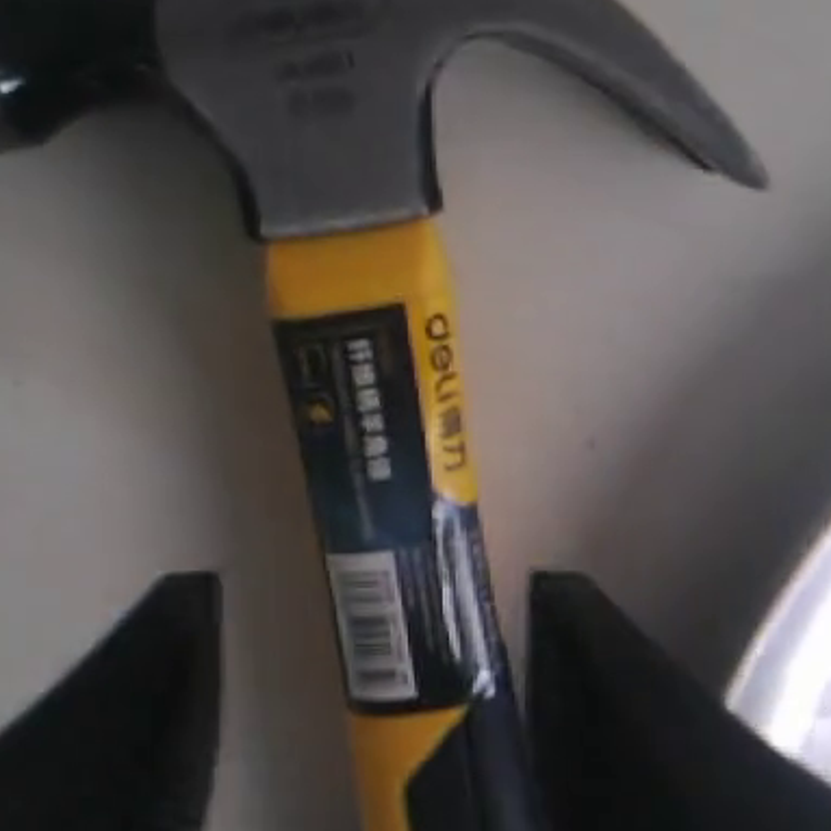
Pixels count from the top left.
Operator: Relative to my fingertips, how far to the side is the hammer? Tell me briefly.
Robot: 10 mm left, roughly.
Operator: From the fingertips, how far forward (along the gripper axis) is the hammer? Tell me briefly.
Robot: 30 mm along the approach axis.
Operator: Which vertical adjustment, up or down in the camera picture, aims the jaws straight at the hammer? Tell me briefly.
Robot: Up from the camera's view.
